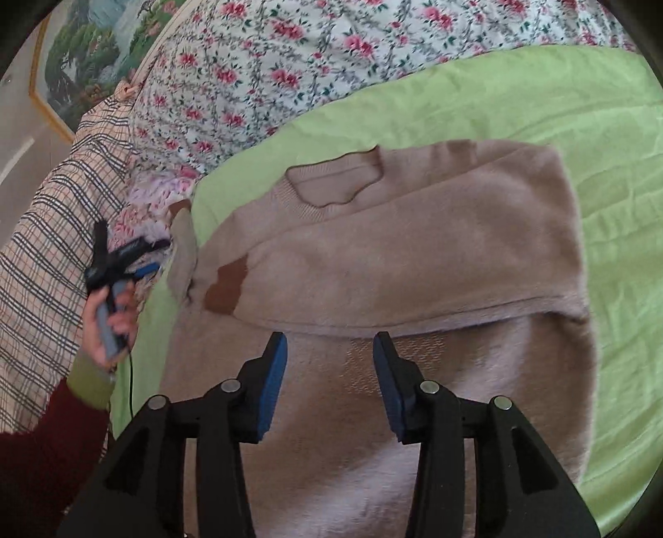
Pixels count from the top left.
depth reading for the point at x=252, y=434: 6 centimetres.
the point at x=210, y=234 depth value: 47 centimetres.
sensor-to-point at x=148, y=228 distance: 57 centimetres.
